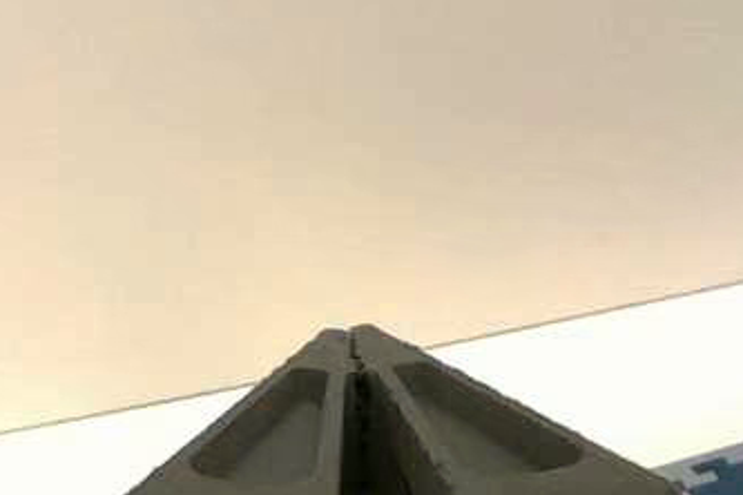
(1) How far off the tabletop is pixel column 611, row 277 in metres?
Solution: 0.028m.
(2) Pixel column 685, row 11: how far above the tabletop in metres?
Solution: 0.207m.
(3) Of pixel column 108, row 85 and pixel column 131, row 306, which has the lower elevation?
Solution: Pixel column 131, row 306.
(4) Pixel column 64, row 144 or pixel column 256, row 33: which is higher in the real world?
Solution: Pixel column 256, row 33.
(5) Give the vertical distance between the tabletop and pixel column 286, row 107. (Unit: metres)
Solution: 0.193m.
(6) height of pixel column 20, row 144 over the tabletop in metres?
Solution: 0.201m.
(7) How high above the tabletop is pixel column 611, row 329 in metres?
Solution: 0.000m.
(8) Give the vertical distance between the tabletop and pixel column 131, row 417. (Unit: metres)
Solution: 0.000m.
